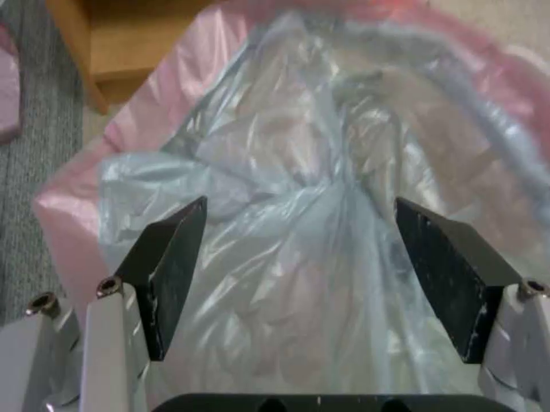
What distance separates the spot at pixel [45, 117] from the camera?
48.1 centimetres.
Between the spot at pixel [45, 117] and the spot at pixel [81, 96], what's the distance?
6.0 centimetres.
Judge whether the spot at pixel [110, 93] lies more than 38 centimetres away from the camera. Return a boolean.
True
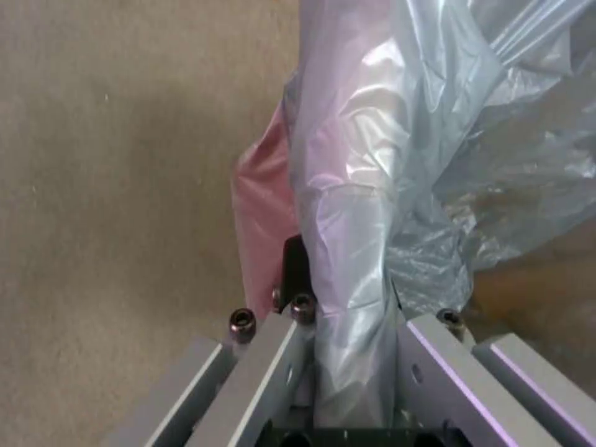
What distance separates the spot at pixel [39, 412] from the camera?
26.0 centimetres.
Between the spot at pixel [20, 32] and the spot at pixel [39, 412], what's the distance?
27.1 centimetres.
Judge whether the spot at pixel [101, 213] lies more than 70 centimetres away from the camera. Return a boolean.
False
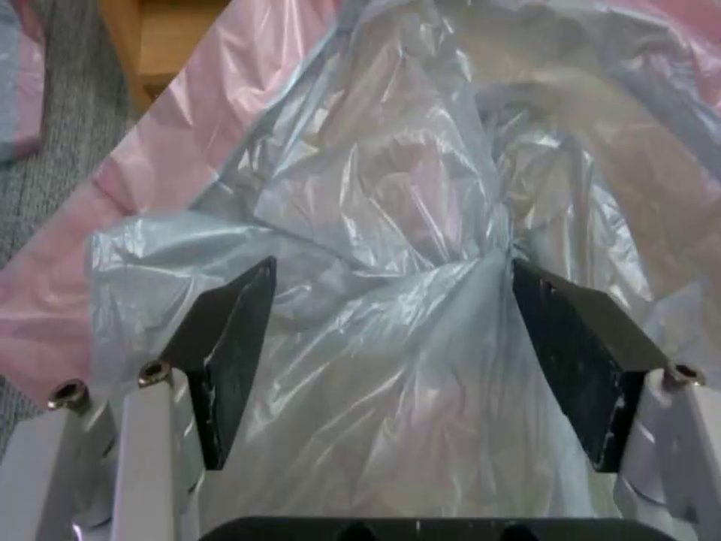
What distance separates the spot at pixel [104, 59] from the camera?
51.0 centimetres.
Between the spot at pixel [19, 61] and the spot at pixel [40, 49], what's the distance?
2.5 centimetres.
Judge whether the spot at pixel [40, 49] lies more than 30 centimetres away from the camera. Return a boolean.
True
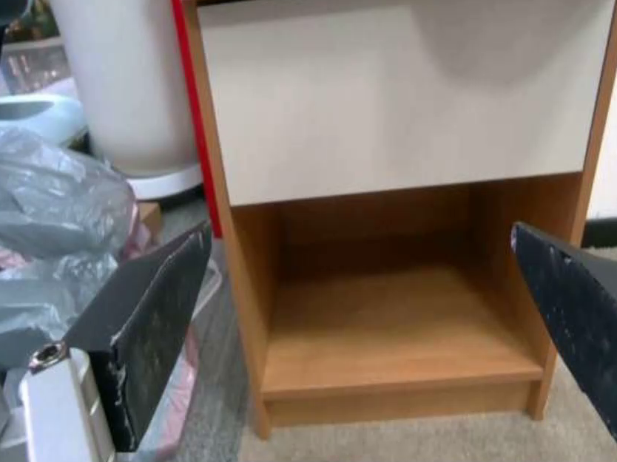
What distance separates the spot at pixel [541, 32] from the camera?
29.9 centimetres.
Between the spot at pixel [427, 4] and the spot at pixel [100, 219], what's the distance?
63.2 centimetres.
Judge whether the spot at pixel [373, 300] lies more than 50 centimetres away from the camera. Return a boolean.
True
